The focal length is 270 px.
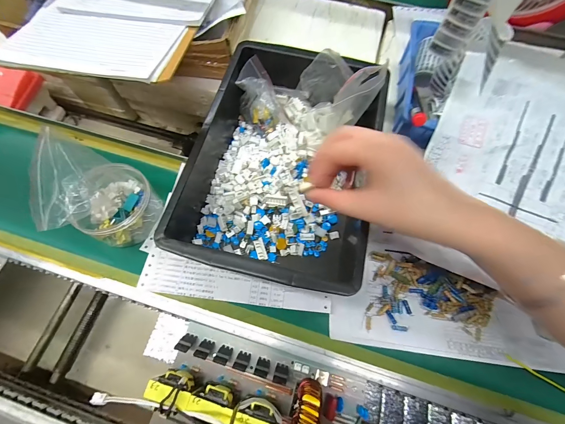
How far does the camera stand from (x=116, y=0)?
400 millimetres

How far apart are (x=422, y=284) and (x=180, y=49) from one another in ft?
1.45

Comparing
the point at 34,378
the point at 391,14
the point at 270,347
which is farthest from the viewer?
the point at 391,14

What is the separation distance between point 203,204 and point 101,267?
15.8cm

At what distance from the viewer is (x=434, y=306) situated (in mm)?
339

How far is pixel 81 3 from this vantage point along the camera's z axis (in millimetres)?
390

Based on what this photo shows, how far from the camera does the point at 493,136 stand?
331 millimetres

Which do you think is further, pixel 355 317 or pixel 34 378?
pixel 34 378

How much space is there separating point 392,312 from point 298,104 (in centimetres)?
30.4

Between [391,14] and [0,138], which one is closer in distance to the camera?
[0,138]

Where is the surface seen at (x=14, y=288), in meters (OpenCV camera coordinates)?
(-0.449, 0.128, 0.453)

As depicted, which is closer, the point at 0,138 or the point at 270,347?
the point at 270,347

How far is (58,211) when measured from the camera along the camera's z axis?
29.7 centimetres

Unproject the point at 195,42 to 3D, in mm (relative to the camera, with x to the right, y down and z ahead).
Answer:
(-118, -229, 367)

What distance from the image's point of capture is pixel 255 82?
349 millimetres

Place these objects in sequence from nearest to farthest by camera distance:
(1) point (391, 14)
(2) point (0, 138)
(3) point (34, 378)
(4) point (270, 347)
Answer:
(4) point (270, 347) < (3) point (34, 378) < (2) point (0, 138) < (1) point (391, 14)

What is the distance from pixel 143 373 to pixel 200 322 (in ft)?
0.62

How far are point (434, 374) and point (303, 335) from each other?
0.508 ft

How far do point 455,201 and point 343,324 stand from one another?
0.699ft

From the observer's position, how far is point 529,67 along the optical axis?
0.33m

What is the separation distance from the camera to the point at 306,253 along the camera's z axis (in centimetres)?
33.5

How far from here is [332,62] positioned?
0.34 meters

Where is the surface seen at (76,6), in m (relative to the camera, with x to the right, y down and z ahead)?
(-0.297, -0.295, 0.388)
